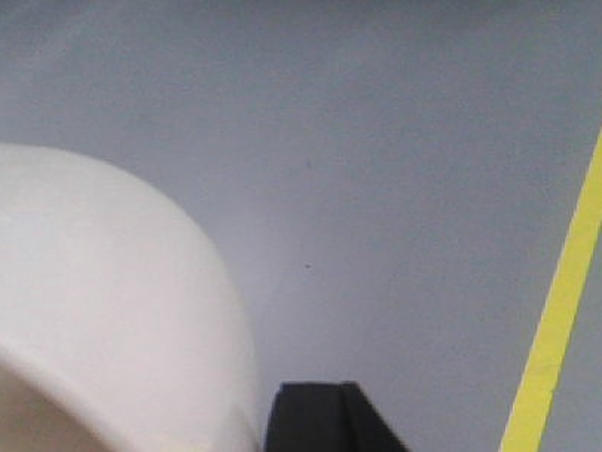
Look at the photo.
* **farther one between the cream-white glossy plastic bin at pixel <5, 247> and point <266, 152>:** point <266, 152>
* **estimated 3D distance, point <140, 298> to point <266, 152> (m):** 1.64
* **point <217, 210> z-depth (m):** 1.61
